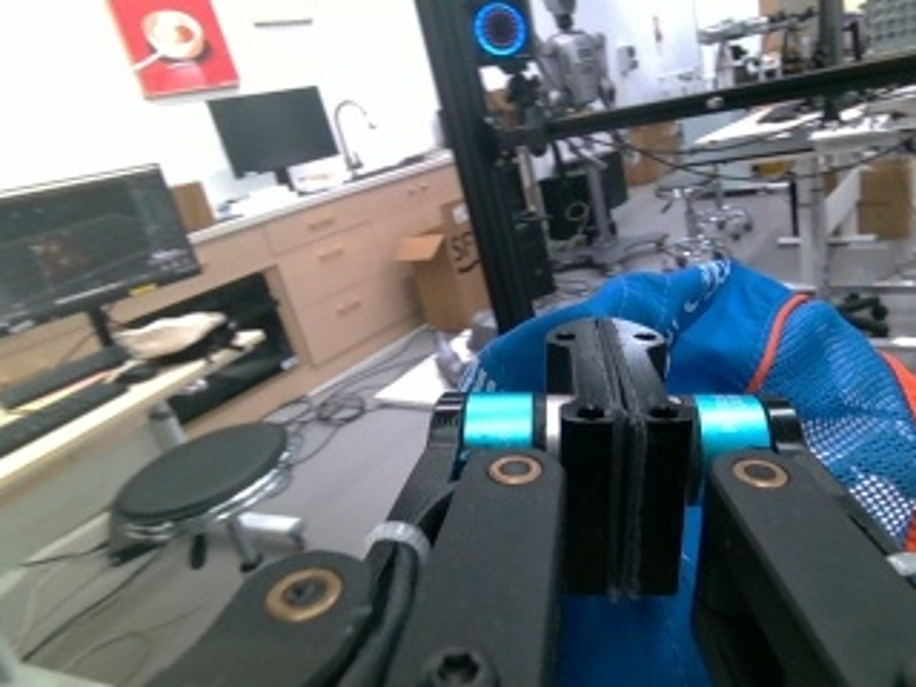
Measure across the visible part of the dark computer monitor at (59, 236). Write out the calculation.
True size: about 30.5 cm
Endpoints: (43, 186), (81, 305)
Apparent size = sqrt((81 - 43)^2 + (305 - 186)^2) = 125 px
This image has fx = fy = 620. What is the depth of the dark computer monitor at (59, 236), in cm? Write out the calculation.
Distance = focal length * true size / apparent size = 620 * 30.5 / 125 = 151.3 cm
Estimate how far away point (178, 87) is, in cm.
293.9
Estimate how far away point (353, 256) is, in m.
3.075
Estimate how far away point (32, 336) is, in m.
2.011
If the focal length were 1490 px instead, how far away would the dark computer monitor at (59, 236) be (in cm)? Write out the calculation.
Distance = focal length * true size / apparent size = 1490 * 30.5 / 125 = 363.6 cm
